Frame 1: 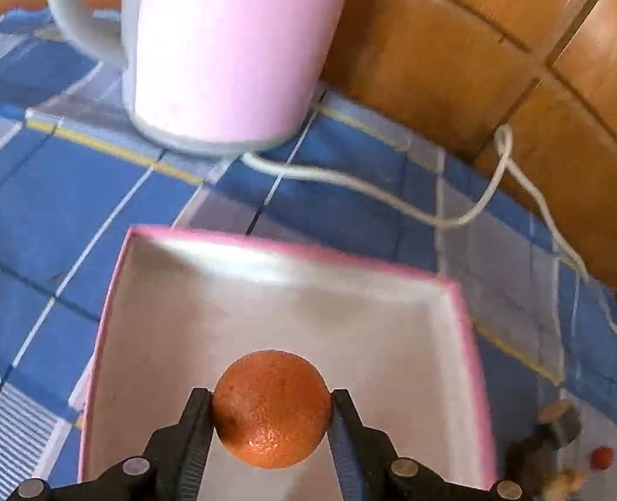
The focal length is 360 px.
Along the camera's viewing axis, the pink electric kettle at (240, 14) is 16.4 cm out.
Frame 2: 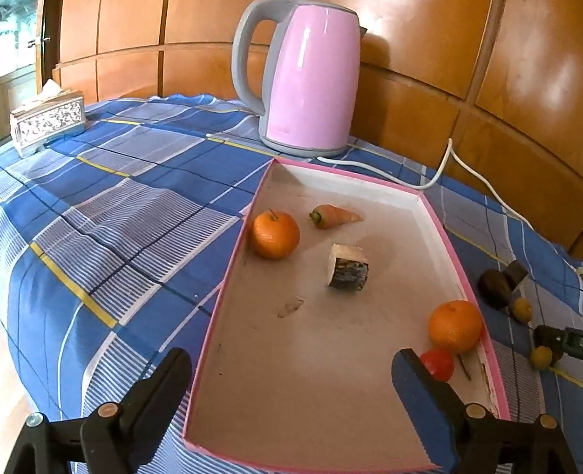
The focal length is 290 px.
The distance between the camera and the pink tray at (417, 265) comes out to 25.3 cm.
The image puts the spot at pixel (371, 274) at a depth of 23.4 cm.
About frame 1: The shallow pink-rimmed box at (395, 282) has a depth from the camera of 19.6 cm.
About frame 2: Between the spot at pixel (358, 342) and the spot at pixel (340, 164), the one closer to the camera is the spot at pixel (358, 342).
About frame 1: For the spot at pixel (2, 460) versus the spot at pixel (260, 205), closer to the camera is the spot at pixel (2, 460).
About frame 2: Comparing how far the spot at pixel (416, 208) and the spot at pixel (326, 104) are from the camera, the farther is the spot at pixel (326, 104).
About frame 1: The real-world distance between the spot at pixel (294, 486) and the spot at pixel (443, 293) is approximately 13.5 cm.
